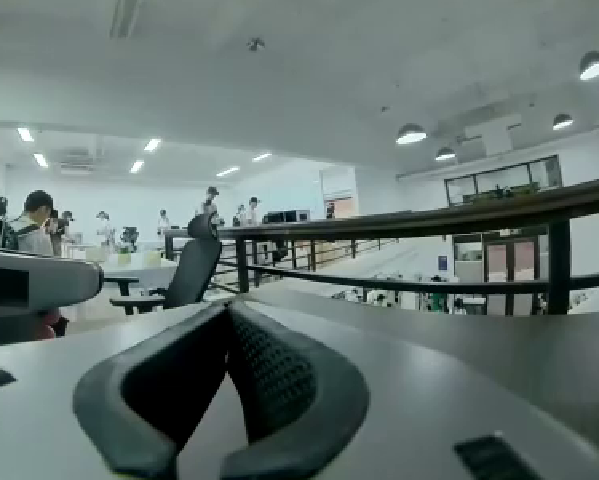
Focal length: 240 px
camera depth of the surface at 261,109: 10.5 feet
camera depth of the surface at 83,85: 5.1 feet
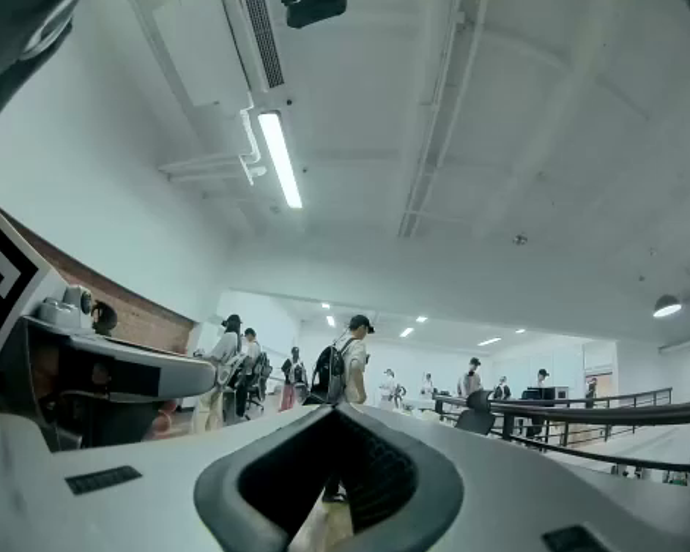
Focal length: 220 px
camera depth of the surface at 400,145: 7.4 feet
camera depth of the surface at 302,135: 7.5 feet
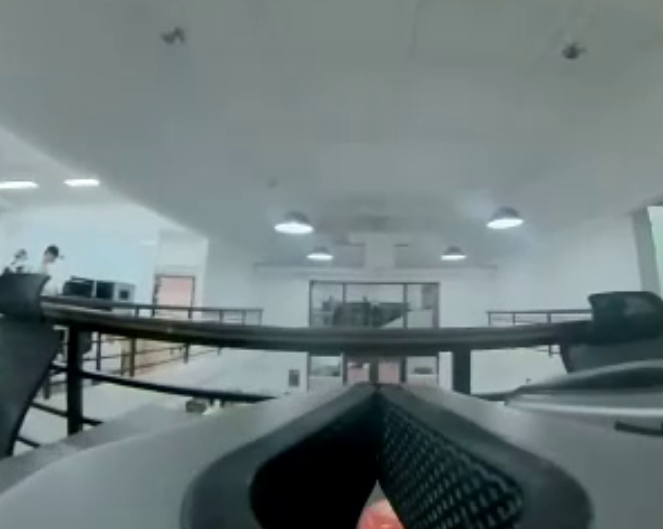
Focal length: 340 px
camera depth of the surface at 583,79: 9.0 feet
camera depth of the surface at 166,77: 10.6 feet
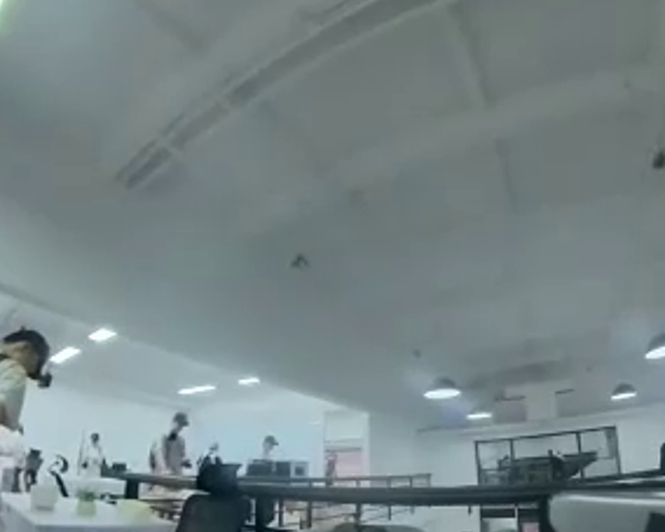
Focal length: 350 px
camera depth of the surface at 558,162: 9.4 feet
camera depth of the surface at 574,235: 11.5 feet
